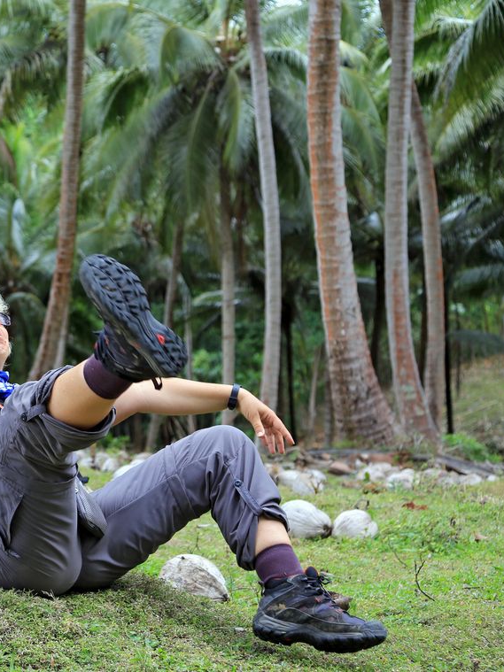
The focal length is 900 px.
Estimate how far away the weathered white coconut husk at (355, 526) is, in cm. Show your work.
Opposite edges: (332, 527), (377, 525)
Physical size ≈ 26.3 cm
Apparent size = √((377 − 332)² + (527 − 525)²) = 45 px
Depth = focal length × physical size / apparent size = 900 × 26.3 / 45 = 526.0 cm
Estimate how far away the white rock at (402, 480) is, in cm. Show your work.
Opposite edges: (385, 479), (416, 479)
Physical size ≈ 24.6 cm
Apparent size = 416 − 385 = 31 px
Depth = focal length × physical size / apparent size = 900 × 24.6 / 31 = 714.2 cm
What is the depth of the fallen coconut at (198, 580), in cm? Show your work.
Opposite edges: (160, 572), (229, 596)
Physical size ≈ 30.5 cm
Apparent size = √((229 − 160)² + (596 − 572)²) = 73 px
Depth = focal length × physical size / apparent size = 900 × 30.5 / 73 = 376.0 cm
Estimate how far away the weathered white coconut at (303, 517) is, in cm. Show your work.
Opposite edges: (286, 519), (331, 520)
Physical size ≈ 25.5 cm
Apparent size = √((331 − 286)² + (520 − 519)²) = 45 px
Depth = focal length × physical size / apparent size = 900 × 25.5 / 45 = 510.0 cm
